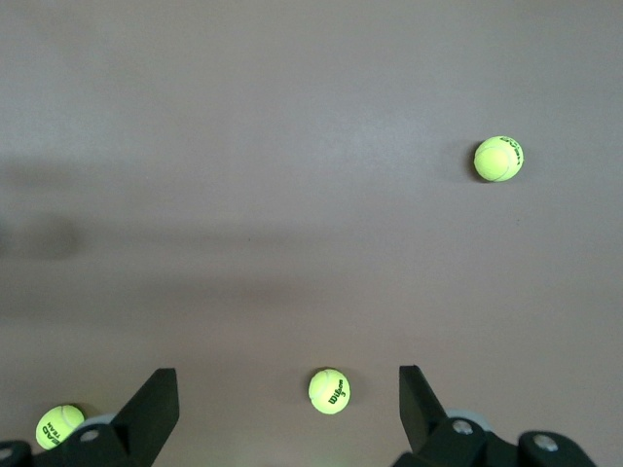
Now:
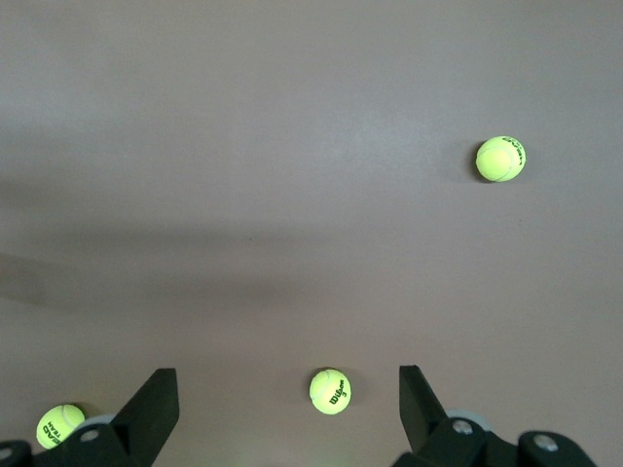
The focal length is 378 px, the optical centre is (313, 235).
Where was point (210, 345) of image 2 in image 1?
[209, 346]
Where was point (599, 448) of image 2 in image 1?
[597, 447]
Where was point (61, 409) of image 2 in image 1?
[61, 409]
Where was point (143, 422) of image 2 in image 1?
on the gripper
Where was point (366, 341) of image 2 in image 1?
[365, 341]
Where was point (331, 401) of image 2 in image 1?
[330, 401]
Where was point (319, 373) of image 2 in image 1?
[318, 372]
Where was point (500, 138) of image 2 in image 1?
[498, 138]
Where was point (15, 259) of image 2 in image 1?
[14, 260]
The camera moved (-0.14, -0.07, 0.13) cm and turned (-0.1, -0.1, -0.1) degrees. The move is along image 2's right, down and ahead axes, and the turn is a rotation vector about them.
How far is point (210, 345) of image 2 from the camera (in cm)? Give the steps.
Same point in image 1: (209, 346)
Lens distortion: small
Corrected for the turn = (209, 346) rotated by (0.1, 0.1, 0.1) degrees = (210, 345)
Disparity in x = 210 − 210 = 0 px, too small to triangulate
Depth by eye ≈ 64.2 cm
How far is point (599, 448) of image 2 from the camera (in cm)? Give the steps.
Same point in image 1: (597, 447)
Lens distortion: small
Corrected for the turn = (597, 447) rotated by (0.1, 0.1, 0.1) degrees = (597, 447)
Disparity in x = 597 − 599 = -2 px, too small to triangulate
Depth by eye ≈ 65.7 cm
